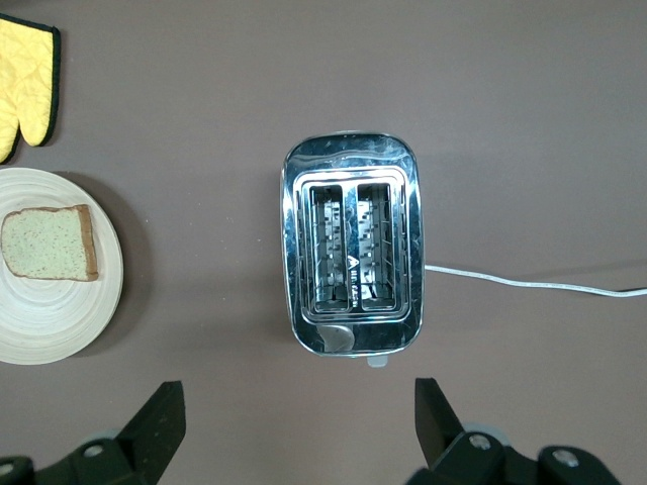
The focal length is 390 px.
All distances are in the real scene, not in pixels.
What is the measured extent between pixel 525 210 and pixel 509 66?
0.714 ft

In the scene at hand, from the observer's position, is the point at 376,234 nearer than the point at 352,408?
Yes

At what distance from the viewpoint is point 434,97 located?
58.6 centimetres

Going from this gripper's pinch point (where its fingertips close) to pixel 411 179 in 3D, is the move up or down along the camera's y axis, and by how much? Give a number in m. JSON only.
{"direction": "up", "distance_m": 0.129}

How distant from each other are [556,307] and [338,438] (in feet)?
1.315

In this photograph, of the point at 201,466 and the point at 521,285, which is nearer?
the point at 521,285

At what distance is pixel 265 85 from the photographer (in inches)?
23.41

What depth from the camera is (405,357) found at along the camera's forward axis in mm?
615

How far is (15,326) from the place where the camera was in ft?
2.020

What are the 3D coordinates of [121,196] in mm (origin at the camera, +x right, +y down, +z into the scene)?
(-323, -75, 616)

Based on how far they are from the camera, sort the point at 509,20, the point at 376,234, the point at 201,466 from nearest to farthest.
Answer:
the point at 376,234 → the point at 509,20 → the point at 201,466

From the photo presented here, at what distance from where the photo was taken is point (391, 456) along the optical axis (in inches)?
24.69

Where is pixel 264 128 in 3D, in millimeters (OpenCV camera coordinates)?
(-94, -177, 599)

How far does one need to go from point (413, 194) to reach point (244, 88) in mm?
336

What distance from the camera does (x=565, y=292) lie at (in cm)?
59.9

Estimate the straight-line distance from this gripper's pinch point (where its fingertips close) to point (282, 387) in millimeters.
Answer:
496

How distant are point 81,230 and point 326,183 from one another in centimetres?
39.8

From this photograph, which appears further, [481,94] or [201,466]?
[201,466]

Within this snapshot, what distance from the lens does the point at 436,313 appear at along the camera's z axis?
608 mm

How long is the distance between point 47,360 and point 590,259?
861 mm

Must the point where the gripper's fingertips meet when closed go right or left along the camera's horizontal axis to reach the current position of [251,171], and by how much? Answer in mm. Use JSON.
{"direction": "left", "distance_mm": 105}

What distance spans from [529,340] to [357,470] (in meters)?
0.345

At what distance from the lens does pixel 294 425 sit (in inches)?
24.80

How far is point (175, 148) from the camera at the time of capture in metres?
0.606

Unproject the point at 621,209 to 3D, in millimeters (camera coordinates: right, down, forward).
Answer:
(447, -52, 587)

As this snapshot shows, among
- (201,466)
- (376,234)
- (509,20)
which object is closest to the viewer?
(376,234)

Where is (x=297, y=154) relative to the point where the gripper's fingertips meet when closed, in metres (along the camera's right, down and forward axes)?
(-0.020, -0.157, 0.259)
